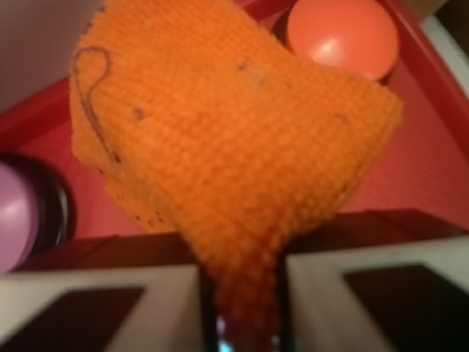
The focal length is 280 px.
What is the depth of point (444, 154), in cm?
19.4
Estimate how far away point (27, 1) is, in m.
0.12
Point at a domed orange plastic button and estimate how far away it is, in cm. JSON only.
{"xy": [342, 29], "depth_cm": 16.8}
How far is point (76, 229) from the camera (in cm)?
16.8
